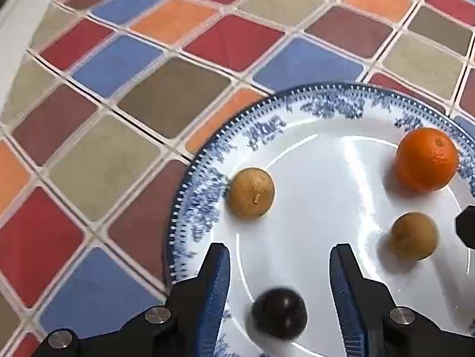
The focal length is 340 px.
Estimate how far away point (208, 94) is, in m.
0.246
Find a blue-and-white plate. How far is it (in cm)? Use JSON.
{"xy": [414, 106], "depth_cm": 22.9}
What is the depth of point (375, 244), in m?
0.187
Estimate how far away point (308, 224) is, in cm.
19.2
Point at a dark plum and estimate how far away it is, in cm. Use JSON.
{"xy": [279, 312], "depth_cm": 14.7}
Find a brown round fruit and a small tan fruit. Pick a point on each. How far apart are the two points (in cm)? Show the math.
Brown round fruit: at (413, 235), depth ≈ 16.6 cm
Small tan fruit: at (250, 192), depth ≈ 17.9 cm
Offset across the image ≈ 8.9 cm
Depth offset = 17.9 − 16.6 = 1.3 cm
Distance = √(offset across the image² + depth offset²) = √(8.9² + 1.3²) = 9.0 cm
